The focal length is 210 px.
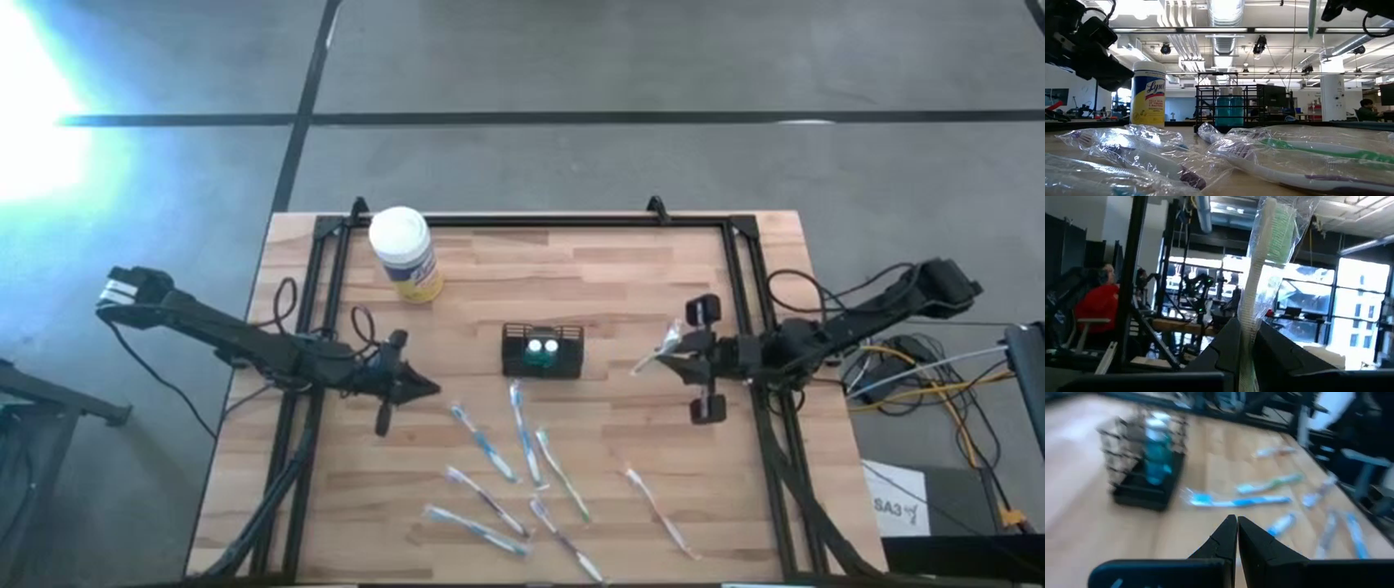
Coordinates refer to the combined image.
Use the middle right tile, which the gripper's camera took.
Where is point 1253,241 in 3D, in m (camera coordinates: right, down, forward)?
(0.018, -0.027, 0.110)

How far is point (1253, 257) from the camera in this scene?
0.356ft

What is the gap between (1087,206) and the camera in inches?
135.70

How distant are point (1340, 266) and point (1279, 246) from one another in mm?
4945

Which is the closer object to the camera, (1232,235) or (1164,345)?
(1164,345)

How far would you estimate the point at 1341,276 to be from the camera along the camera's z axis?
14.226 ft

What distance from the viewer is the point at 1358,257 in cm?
430.5

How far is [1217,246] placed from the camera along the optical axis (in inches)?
170.61

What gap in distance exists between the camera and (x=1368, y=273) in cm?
431.4

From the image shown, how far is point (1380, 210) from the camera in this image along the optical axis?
10.723 ft

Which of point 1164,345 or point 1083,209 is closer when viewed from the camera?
point 1164,345

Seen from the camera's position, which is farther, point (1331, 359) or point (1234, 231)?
point (1234, 231)

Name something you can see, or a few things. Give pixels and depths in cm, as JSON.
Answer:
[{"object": "wrapped green-and-white toothbrush", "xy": [1273, 223], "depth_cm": 10.7}]

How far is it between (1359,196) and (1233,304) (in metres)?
3.693

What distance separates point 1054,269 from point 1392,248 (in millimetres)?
6008

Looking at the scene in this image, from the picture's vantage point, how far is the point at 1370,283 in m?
4.314

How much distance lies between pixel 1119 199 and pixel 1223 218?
1.859 metres

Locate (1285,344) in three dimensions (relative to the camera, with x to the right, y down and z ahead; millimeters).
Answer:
(24, 18, 75)
